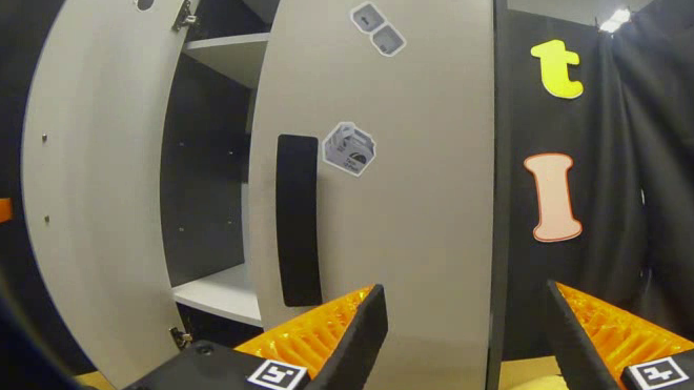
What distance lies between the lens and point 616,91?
85.9cm

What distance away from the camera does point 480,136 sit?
36.4cm

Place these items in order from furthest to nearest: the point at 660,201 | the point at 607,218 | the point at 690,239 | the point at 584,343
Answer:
the point at 607,218
the point at 660,201
the point at 690,239
the point at 584,343

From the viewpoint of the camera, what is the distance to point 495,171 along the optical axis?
365 millimetres

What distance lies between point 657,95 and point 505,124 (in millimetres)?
862

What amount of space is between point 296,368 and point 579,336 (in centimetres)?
9.3

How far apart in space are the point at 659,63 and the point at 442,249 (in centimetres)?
103.9

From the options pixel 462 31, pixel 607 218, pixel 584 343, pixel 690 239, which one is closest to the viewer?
pixel 584 343

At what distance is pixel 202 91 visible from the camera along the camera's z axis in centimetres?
62.3

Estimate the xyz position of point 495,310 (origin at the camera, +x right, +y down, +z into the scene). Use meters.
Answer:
(0.174, 0.175, 0.375)

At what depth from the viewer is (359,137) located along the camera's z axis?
376 millimetres

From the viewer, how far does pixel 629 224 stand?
788mm

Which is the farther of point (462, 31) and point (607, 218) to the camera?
point (607, 218)

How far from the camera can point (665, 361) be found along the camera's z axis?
2.00 inches

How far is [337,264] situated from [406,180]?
13.8 cm

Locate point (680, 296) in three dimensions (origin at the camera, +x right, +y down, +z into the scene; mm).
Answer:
(895, 409, 568)

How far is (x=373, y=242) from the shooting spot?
15.11 inches

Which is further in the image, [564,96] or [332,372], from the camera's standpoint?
[564,96]

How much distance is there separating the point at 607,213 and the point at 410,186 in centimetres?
87.0

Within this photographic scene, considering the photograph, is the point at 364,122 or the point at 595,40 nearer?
the point at 364,122

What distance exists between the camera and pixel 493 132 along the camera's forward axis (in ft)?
1.19

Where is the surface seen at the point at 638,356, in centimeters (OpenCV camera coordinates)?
(8.1, 6.5, 6.4)

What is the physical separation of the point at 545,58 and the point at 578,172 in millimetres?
500
